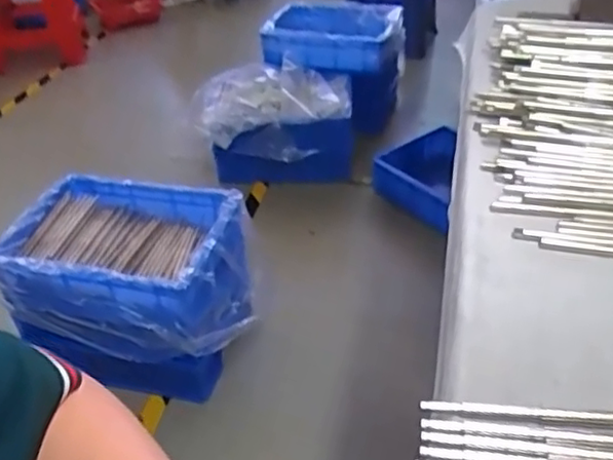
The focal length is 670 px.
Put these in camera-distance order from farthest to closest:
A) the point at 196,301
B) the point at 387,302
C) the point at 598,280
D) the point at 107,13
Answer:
the point at 107,13 → the point at 387,302 → the point at 196,301 → the point at 598,280

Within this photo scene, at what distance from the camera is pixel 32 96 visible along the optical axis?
2.238 meters

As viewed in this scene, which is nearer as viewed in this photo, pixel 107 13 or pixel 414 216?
pixel 414 216

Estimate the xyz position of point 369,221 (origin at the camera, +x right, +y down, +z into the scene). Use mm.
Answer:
(165, -23, 1758)

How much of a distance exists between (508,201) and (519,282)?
0.314ft

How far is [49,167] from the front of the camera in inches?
85.97

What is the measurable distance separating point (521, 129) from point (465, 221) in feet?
0.479

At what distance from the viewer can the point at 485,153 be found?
0.633 m

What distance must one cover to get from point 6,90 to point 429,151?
4.576 feet

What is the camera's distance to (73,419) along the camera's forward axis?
1.140 ft

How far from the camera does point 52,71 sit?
2.274 metres

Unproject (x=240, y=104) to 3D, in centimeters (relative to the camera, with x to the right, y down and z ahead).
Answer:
(-17.3, -33.2, 177.2)

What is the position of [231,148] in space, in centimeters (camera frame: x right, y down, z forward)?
(-20.0, -21.9, 179.8)

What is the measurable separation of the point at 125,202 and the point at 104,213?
4.7 centimetres

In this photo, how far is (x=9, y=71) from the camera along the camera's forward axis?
225.1 centimetres

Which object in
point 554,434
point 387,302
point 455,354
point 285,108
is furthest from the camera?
point 285,108

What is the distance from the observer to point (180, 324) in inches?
46.37

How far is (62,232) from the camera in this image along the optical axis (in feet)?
4.327

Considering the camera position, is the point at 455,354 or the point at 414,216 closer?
the point at 455,354

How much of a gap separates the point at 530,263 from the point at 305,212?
1294 mm

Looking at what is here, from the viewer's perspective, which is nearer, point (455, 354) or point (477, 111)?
point (455, 354)

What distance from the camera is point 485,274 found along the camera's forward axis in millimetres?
500

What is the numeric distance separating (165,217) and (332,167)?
0.617 meters
